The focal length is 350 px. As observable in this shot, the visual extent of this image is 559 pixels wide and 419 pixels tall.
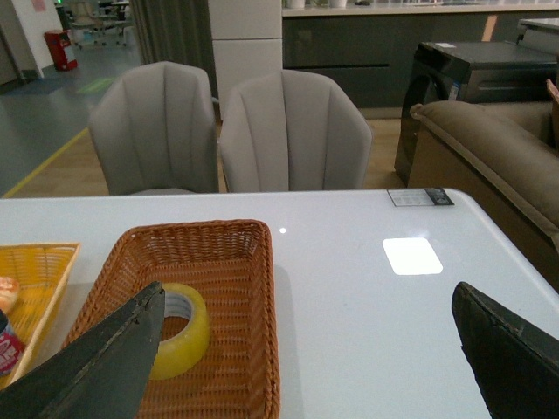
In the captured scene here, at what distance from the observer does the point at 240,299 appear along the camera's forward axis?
1.682ft

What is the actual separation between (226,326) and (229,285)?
0.244 feet

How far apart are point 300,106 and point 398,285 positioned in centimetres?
66.7

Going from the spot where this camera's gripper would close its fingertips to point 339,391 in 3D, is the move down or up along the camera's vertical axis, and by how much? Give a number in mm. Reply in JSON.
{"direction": "down", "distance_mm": 191}

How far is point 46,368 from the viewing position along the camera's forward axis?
6.6 cm

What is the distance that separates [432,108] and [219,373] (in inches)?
57.29

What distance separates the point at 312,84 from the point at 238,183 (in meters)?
0.372

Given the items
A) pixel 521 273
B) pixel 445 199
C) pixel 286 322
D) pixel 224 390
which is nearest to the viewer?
pixel 224 390

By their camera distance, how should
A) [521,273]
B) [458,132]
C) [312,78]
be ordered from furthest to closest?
[458,132]
[312,78]
[521,273]

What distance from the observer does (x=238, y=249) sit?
58.0 centimetres

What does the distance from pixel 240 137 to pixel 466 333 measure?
965mm

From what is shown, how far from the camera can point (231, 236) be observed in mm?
574

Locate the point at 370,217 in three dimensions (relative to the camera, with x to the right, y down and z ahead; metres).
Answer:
(0.193, 0.008, 0.738)

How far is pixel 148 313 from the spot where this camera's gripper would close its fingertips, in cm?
4.3

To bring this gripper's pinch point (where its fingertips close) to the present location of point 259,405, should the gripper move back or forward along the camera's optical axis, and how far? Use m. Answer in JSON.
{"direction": "forward", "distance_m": 0.272}

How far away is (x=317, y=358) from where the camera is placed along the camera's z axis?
0.450 m

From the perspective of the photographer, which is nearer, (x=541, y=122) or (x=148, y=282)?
(x=148, y=282)

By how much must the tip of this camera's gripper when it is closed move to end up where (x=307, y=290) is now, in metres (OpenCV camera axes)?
(0.035, 0.098, 0.448)

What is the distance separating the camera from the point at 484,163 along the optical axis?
1146mm

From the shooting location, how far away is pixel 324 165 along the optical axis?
1.134 metres

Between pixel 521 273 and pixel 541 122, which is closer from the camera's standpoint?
pixel 521 273

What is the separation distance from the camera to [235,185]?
1.015 m

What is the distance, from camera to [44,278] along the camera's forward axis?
55.5 centimetres

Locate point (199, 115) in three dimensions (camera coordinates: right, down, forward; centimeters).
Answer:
(-26.7, -32.7, 115.7)

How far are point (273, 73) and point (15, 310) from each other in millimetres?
856

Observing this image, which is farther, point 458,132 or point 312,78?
point 458,132

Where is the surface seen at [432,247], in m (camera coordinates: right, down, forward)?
(0.291, 0.064, 0.659)
